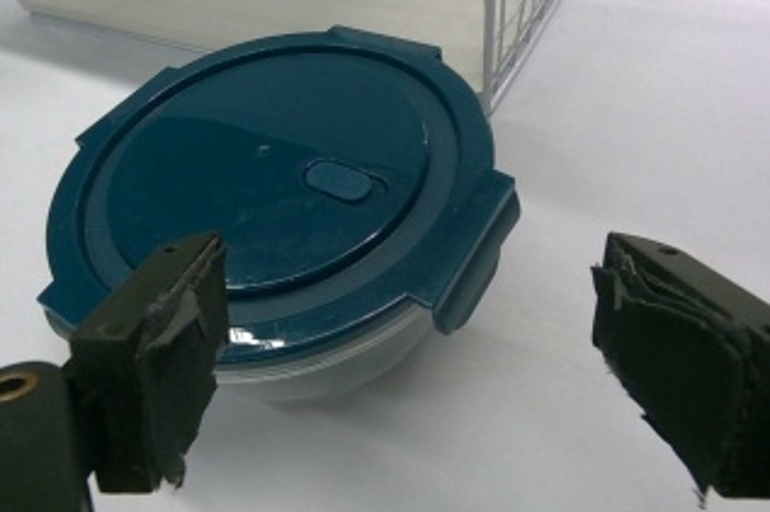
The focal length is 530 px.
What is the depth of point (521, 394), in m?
0.18
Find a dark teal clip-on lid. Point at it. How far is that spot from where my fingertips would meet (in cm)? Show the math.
Where the fingertips would meet: at (407, 265), depth ≈ 11.2 cm
Dark teal clip-on lid: at (304, 144), depth ≈ 17.8 cm
Forward = object depth - fingertip depth = 17.8 - 11.2 = 6.6 cm
Right of the fingertips ≈ -2.9 cm
Down from the fingertips ≈ -3.7 cm
Total distance = sqrt(forward^2 + right^2 + down^2) = sqrt(6.6^2 + (-2.9)^2 + (-3.7)^2) = 8.1 cm
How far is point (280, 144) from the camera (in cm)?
17.9
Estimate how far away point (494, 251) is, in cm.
15.1
